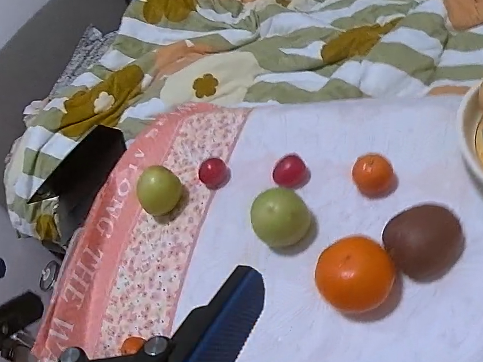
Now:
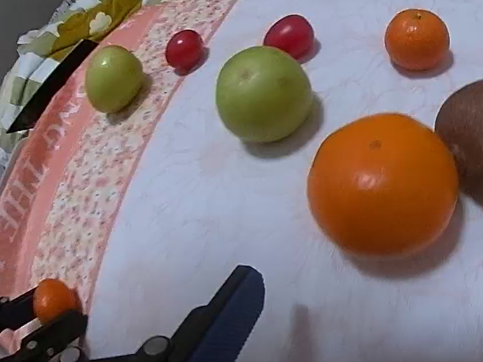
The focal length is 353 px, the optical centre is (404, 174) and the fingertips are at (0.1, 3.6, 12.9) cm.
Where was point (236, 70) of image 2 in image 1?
[264, 207]
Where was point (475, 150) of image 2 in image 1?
[402, 253]
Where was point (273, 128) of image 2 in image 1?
[288, 239]
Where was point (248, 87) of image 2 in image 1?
[273, 218]
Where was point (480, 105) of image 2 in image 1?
[404, 229]
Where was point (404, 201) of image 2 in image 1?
[366, 284]
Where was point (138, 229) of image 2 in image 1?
[201, 301]
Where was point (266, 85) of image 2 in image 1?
[283, 217]
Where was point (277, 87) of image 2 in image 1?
[290, 218]
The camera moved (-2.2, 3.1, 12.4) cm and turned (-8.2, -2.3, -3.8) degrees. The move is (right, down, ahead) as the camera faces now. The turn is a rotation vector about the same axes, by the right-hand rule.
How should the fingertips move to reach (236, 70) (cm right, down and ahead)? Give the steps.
Same point in image 1: (264, 207)
Lens distortion: too large to triangulate
Estimated depth ≈ 15.3 cm
Right of the camera ≈ -8.2 cm
Down from the camera ≈ -5.1 cm
From the fingertips = (right, down, depth) − fingertips = (-8.2, -5.1, 15.3) − (0.1, 3.6, 12.9) = (-8.3, -8.7, 2.4) cm
Between the fingers? no
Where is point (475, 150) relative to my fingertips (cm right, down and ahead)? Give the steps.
Same point in image 1: (402, 253)
Lens distortion: small
With the camera's turn undone = (402, 253) rotated by (8.2, 2.3, 3.8) degrees = (413, 201)
Shift in x = 413 − 475 = -62 px
Pixels from centre = 413 − 404 = 9 px
Depth = (focal length × move right − pixels from centre × move ahead) ÷ shift = (353 × (-2.2) − 9 × 12.4) ÷ (-62) = (-776.6 − 111.6) ÷ (-62) = -888.2 ÷ (-62) = 14.3 cm
Right of the camera = (x − centre x) × depth ÷ focal length = (475 − 404) × 14.3 ÷ 353 = 2.9 cm
Down from the camera = (y − centre y) × depth ÷ focal length = (150 − 174) × 14.3 ÷ 353 = -1.0 cm
From the fingertips = (right, down, depth) − fingertips = (2.9, -1.0, 14.3) − (0.1, 3.6, 12.9) = (2.8, -4.6, 1.4) cm
Between the fingers? no
